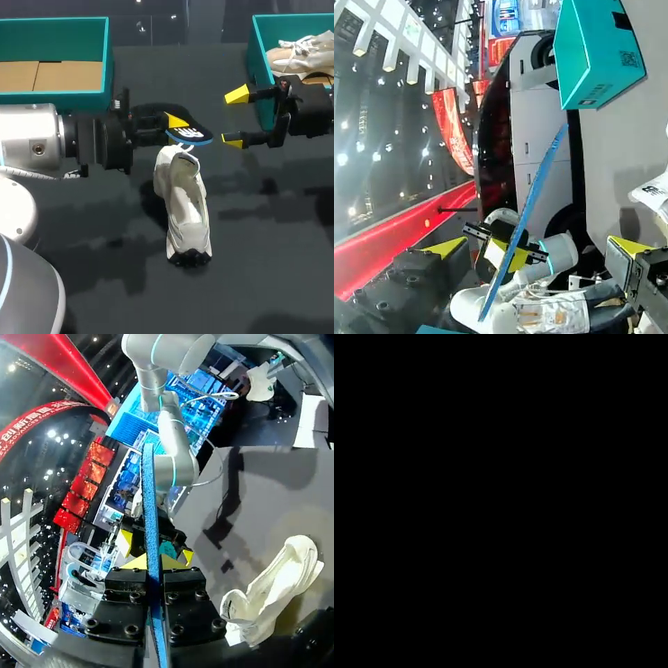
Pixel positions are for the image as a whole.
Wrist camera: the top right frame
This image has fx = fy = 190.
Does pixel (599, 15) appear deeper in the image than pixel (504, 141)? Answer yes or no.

no

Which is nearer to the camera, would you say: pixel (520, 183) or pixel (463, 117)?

pixel (520, 183)

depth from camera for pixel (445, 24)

5.96 m

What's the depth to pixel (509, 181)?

2.68 m

